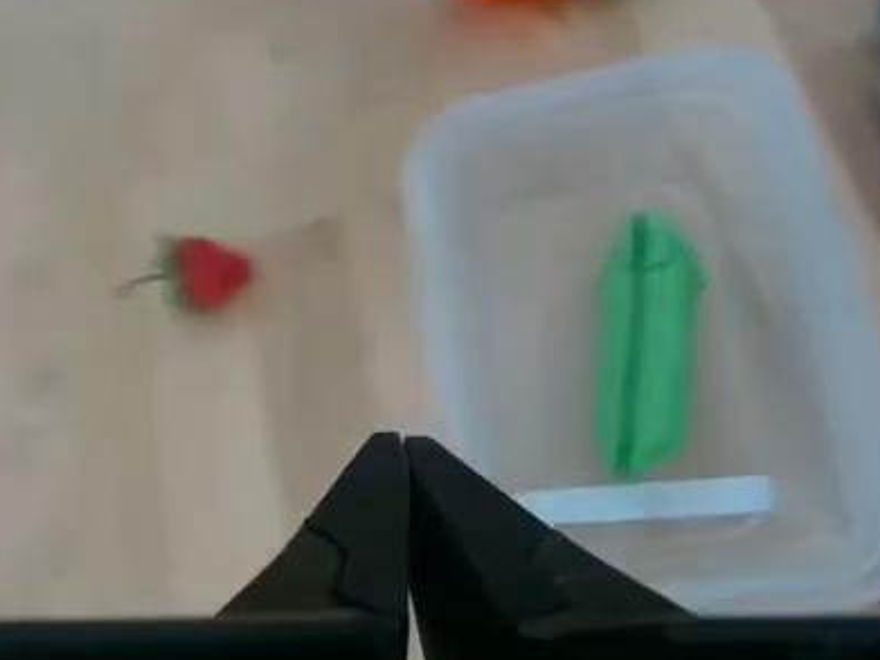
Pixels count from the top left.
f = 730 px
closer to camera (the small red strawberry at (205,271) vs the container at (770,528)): container
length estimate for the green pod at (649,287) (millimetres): 85
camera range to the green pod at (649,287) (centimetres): 23.5
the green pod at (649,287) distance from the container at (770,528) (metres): 0.088
